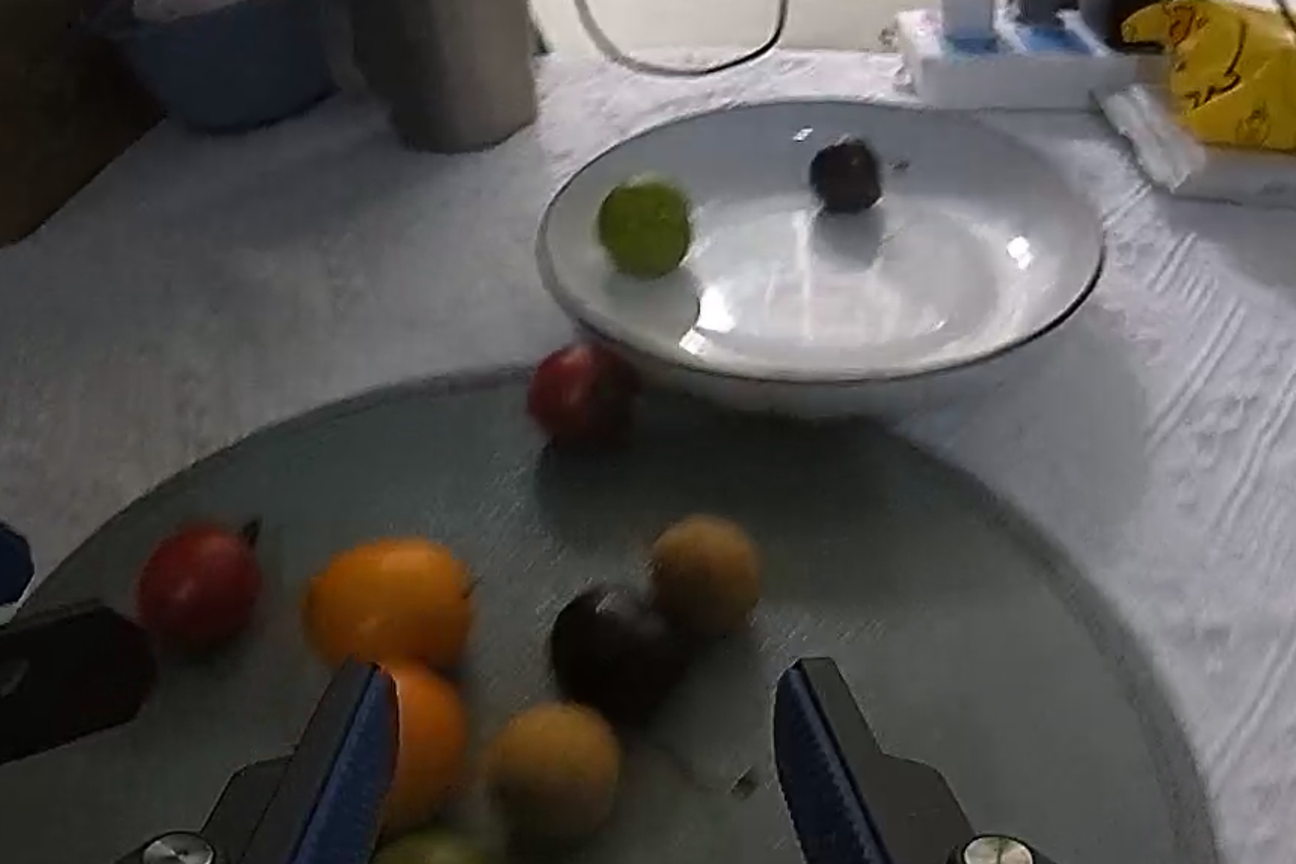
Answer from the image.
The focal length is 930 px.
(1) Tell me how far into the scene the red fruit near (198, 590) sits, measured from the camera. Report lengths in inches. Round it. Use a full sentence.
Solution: From the lens, the red fruit near (198, 590) is about 8 in away.
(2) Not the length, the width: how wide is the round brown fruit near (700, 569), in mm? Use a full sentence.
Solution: The round brown fruit near (700, 569) measures 23 mm across.
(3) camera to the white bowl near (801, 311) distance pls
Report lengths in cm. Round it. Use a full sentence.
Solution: Along the camera's viewing axis, the white bowl near (801, 311) is 28 cm out.
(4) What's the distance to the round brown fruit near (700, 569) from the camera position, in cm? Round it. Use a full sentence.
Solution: From where the picture was taken, the round brown fruit near (700, 569) is about 19 cm away.
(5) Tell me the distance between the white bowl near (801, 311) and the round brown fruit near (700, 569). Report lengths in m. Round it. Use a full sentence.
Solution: The actual distance between the white bowl near (801, 311) and the round brown fruit near (700, 569) is close to 0.12 m.
